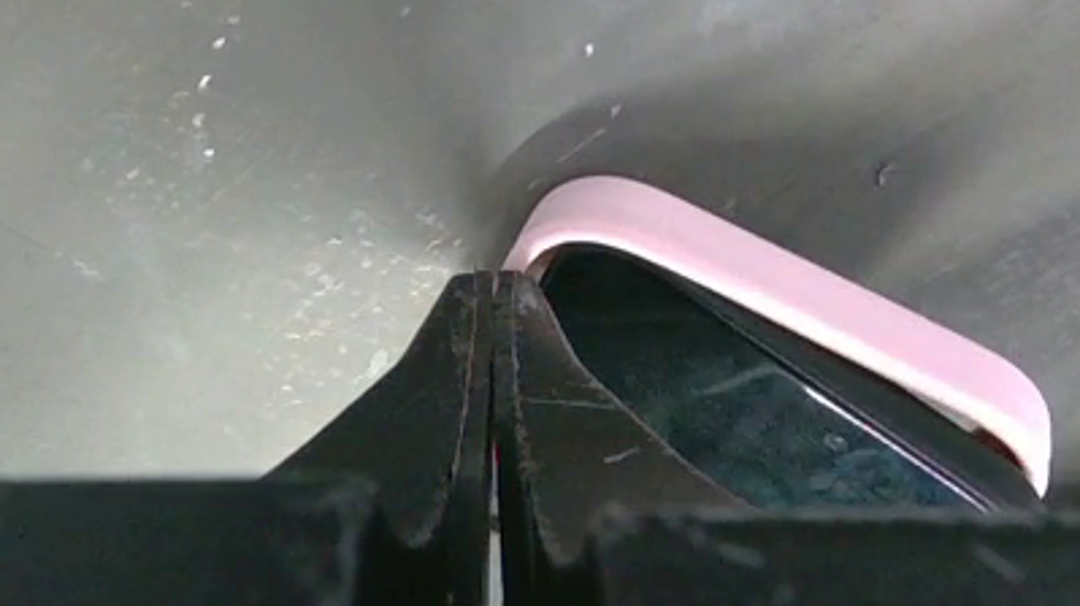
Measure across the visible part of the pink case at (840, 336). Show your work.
True size: about 7.2 cm
Opposite edges: (535, 209), (1052, 425)
Size in the image = sqrt((1052 - 535)^2 + (425 - 209)^2) = 560 px
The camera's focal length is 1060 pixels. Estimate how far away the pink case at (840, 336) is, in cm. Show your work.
Depth = focal length * true size / size in the image = 1060 * 7.2 / 560 = 13.6 cm
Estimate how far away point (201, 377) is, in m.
0.170
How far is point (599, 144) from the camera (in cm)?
14.3
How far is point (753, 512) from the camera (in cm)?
3.4
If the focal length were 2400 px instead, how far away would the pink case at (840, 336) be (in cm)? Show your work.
Depth = focal length * true size / size in the image = 2400 * 7.2 / 560 = 30.9 cm
